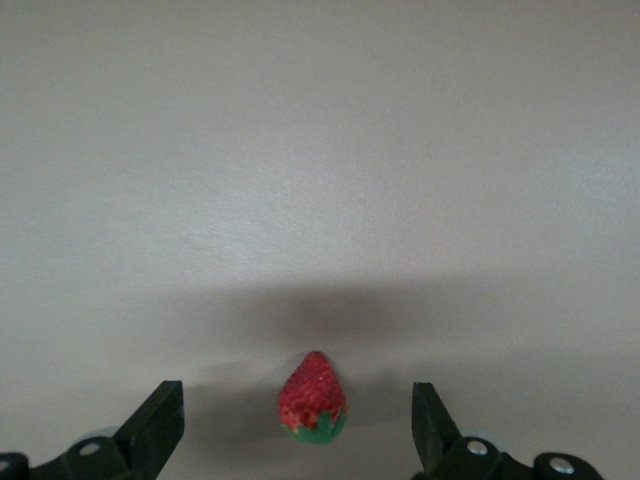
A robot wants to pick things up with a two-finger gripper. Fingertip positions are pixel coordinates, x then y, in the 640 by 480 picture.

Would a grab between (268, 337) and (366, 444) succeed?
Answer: Yes

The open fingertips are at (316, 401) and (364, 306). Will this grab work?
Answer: No

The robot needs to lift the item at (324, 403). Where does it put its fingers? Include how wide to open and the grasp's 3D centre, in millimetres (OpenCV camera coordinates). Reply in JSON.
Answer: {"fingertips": [[255, 397], [367, 390]], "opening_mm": 52, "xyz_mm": [-5, 70, 181]}

